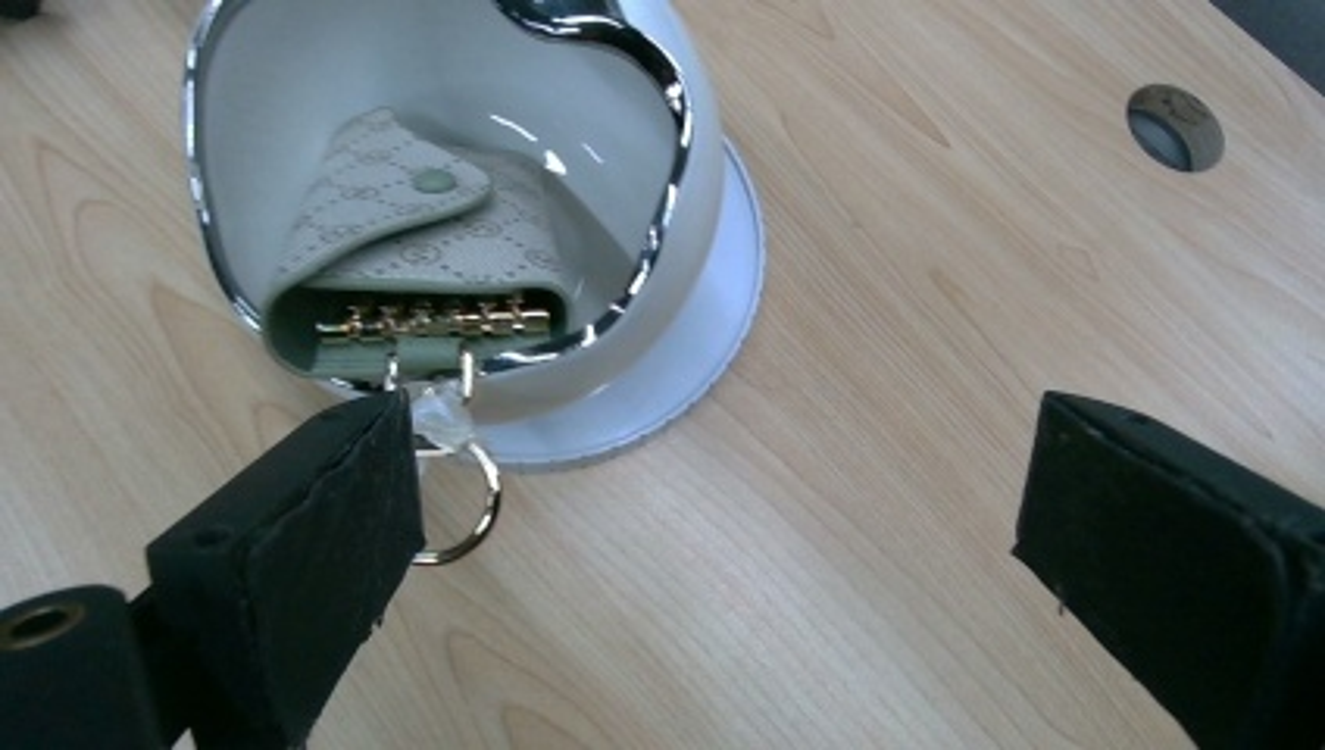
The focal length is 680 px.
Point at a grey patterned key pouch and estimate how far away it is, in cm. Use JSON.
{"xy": [420, 273], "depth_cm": 14.3}
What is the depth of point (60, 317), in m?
0.222
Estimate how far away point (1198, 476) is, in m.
0.068
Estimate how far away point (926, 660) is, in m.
0.225
